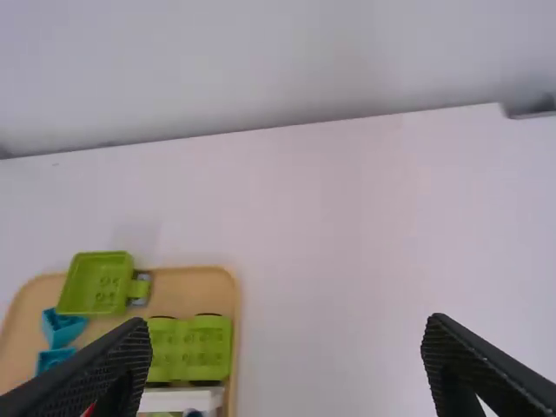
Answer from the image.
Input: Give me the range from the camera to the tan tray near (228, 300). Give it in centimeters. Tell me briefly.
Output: Estimated at 35.0 centimeters.
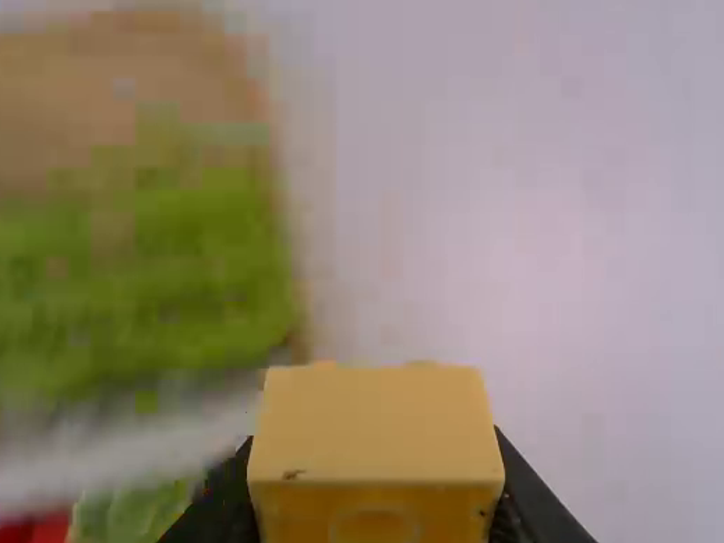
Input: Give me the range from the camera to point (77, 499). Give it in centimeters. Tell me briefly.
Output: Estimated at 16.4 centimeters.
